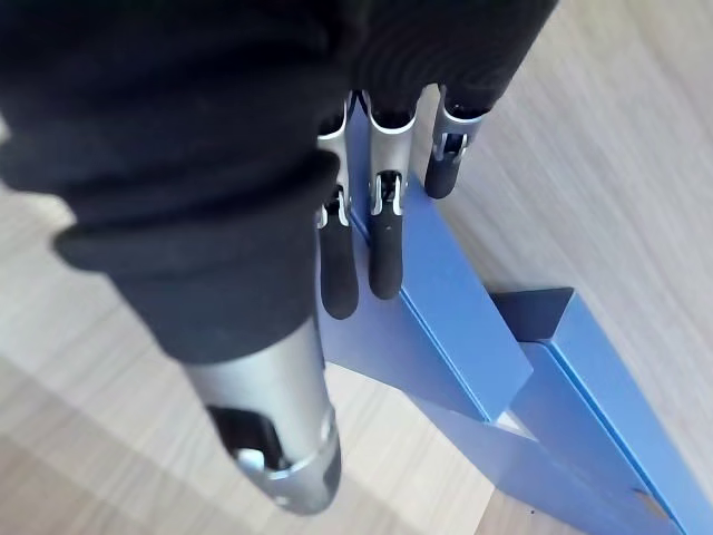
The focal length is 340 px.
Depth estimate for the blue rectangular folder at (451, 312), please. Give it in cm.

14.2 centimetres

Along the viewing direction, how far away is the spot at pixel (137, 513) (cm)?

26.7 centimetres

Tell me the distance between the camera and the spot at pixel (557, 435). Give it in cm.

21.2 centimetres

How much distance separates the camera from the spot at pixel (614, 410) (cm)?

17.2 centimetres

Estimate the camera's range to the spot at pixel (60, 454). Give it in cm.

24.7 centimetres

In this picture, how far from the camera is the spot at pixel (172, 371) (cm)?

29.5 centimetres

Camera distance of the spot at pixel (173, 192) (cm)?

4.4 centimetres

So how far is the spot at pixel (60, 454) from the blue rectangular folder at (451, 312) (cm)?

29.9 centimetres

